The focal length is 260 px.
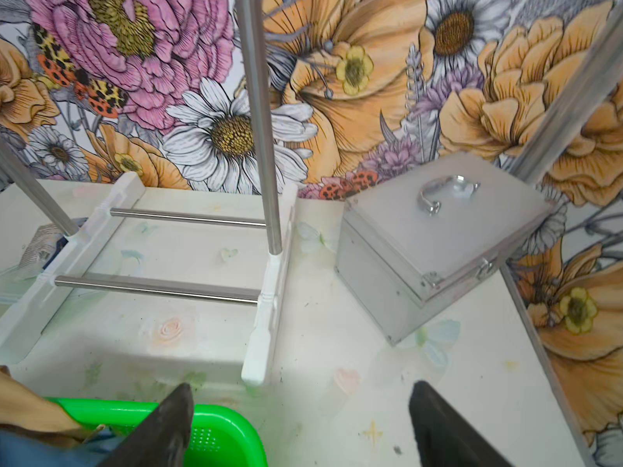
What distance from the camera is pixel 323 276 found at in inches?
18.95

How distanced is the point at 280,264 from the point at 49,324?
1.258 ft

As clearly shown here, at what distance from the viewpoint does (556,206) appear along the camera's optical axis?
1.552ft

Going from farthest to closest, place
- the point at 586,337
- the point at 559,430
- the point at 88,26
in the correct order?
the point at 88,26 > the point at 586,337 > the point at 559,430

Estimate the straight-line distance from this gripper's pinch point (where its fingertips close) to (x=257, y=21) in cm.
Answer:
26.3

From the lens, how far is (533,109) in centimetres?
47.1

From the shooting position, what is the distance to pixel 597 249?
1.299 feet

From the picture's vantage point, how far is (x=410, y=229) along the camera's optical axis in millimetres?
340

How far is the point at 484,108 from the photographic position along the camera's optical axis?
47.5cm

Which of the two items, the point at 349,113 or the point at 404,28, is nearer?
the point at 404,28

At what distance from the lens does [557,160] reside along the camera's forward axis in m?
0.483

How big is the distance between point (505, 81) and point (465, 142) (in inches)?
3.99

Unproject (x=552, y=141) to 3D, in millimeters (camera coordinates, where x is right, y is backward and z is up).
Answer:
(416, -476, 147)

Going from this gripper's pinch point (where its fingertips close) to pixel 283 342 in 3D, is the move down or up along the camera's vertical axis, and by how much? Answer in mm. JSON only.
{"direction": "down", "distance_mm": 105}

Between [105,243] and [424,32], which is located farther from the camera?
[105,243]

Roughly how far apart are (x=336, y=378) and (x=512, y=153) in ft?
1.688

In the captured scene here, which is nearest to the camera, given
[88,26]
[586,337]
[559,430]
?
[559,430]

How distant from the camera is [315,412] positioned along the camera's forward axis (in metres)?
0.344

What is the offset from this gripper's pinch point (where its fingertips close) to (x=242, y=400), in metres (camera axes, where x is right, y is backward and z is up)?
(-0.092, -0.254, -0.159)

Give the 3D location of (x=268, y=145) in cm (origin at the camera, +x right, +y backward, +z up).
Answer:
(-5.1, -30.5, 9.4)

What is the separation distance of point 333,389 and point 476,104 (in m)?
0.496

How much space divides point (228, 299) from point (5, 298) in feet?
1.286

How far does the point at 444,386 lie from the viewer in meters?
0.373

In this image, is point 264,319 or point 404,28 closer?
point 264,319

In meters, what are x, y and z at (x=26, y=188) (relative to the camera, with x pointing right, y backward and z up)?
(-0.428, -0.377, 0.062)

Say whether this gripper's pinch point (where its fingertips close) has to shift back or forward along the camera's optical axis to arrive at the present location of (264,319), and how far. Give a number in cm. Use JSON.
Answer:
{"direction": "forward", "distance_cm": 28.3}

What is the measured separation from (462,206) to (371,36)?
0.276 metres
